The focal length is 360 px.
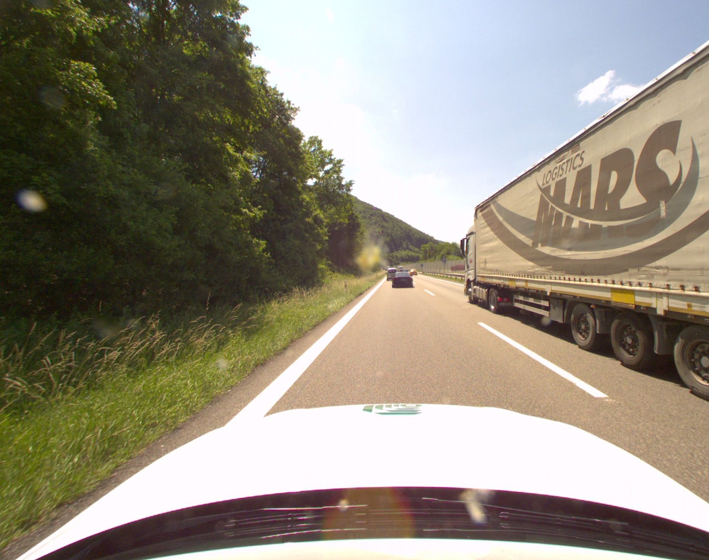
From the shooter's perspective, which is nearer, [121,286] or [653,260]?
[653,260]

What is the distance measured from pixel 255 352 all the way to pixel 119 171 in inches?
171

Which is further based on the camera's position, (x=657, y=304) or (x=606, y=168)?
(x=606, y=168)

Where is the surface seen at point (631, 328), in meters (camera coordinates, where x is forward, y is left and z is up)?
(5.07, -4.16, -0.72)

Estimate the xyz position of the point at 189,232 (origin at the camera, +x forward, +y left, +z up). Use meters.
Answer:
(9.67, 4.16, 1.21)

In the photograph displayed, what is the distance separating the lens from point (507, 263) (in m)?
10.4

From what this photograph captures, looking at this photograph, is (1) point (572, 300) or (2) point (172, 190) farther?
(2) point (172, 190)

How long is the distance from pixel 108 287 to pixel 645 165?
10180 mm

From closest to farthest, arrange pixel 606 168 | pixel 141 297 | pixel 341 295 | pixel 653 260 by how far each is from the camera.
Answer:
1. pixel 653 260
2. pixel 606 168
3. pixel 141 297
4. pixel 341 295

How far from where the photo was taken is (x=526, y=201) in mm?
8781

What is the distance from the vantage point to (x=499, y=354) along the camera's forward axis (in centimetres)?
637

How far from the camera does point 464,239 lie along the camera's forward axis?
53.0ft

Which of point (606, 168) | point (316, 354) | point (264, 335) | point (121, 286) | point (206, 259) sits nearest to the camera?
point (606, 168)

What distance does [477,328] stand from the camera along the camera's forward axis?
9.04m

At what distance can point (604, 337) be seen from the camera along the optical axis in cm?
577

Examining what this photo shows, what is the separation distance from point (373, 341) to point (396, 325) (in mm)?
2234

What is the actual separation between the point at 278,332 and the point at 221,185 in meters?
7.66

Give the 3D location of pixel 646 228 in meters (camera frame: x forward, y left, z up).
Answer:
(4.58, -4.01, 0.70)

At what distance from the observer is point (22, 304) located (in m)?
7.55

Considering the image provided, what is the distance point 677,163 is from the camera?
3957 millimetres

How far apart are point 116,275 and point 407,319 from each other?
7.43 meters

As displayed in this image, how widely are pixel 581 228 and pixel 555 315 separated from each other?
2108 mm

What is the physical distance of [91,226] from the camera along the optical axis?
25.5ft
